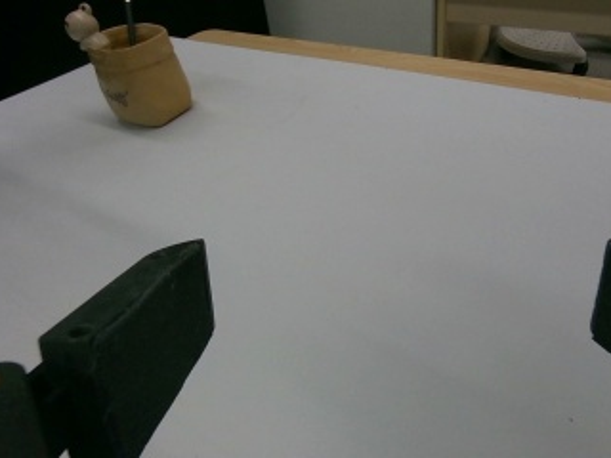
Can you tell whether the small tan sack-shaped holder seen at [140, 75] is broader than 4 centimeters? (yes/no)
yes
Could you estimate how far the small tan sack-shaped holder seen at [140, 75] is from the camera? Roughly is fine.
It's 38 centimeters away.
